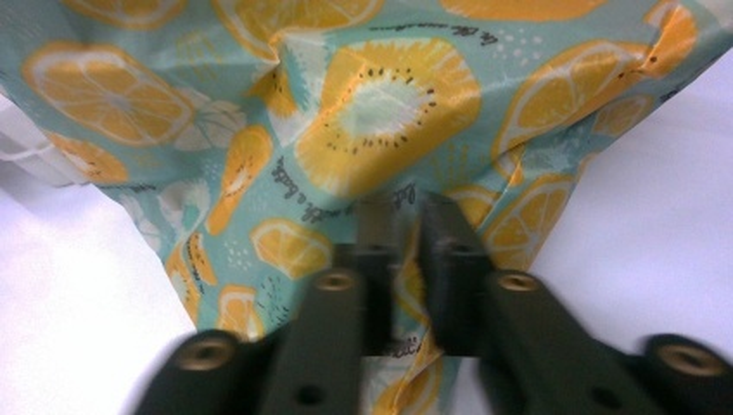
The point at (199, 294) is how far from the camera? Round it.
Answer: 6 inches
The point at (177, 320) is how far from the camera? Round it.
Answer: 8 inches
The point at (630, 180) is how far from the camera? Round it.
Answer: 8 inches
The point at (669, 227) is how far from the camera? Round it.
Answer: 7 inches
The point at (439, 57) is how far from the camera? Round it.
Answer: 4 inches
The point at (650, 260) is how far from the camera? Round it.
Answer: 7 inches
